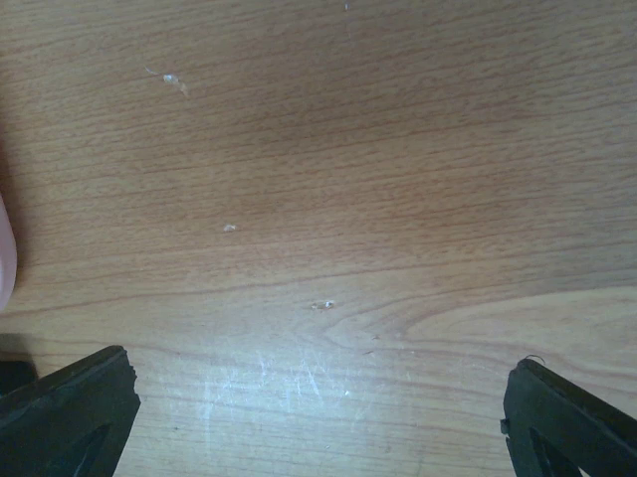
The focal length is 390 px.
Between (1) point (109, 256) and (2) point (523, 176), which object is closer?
(2) point (523, 176)

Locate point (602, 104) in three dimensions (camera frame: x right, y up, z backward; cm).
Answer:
(7.3, 3.4, -9.9)

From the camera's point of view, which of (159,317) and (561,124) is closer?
(561,124)

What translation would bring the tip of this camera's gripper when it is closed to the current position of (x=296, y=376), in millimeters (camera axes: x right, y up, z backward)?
(-9, -14, -39)

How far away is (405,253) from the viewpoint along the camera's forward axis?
0.385 feet

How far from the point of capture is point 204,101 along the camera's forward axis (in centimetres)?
11.5

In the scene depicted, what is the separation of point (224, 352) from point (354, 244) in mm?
61

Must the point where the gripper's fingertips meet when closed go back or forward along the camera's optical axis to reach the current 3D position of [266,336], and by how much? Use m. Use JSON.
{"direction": "forward", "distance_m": 0.037}

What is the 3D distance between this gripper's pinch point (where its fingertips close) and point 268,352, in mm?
43

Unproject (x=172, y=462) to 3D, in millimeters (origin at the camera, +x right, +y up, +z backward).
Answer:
(-58, -90, -154)

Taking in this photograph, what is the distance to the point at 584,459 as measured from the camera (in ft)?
0.217

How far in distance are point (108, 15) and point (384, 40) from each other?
81 millimetres

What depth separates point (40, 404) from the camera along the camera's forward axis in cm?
6.6

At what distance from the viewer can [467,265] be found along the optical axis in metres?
0.116

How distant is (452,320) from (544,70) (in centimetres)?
7.4

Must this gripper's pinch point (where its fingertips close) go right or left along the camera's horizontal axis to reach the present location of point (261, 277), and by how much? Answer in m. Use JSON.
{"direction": "left", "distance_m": 0.020}

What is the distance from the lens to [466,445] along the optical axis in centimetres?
13.1

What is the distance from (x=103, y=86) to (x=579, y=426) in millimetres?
147

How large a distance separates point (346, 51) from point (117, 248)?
0.321ft

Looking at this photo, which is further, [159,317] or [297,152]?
[159,317]

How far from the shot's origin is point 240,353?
136mm

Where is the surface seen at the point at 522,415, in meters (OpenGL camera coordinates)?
(0.045, -0.040, -0.086)

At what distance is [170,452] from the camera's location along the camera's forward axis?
0.501 ft

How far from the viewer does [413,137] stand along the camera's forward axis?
10.9 centimetres

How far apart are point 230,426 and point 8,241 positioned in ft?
0.329
